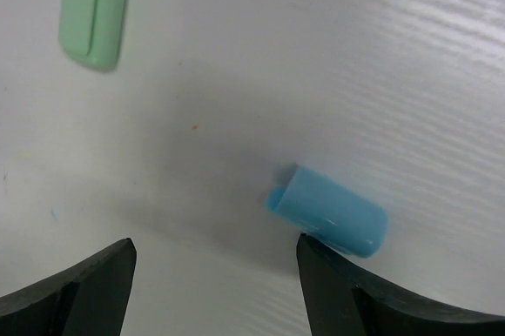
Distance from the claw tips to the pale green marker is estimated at 4.1 inches.
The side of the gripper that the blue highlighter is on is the right.
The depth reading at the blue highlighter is 5.1 inches.
